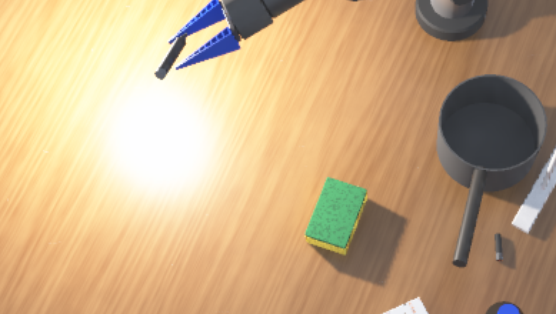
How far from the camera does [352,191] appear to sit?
1.580m

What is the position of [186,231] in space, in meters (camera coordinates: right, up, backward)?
(-0.150, -0.124, -1.617)

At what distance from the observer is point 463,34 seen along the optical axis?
1699 millimetres

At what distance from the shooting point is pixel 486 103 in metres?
1.659

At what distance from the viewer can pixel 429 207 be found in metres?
1.597

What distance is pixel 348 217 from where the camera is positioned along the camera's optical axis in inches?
61.52

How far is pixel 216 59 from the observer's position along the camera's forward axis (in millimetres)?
1743

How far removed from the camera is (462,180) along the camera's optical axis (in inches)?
62.58

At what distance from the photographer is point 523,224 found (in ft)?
5.115

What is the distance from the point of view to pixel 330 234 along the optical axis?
1554mm

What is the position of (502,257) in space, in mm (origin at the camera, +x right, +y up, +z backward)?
(357, -160, -1544)
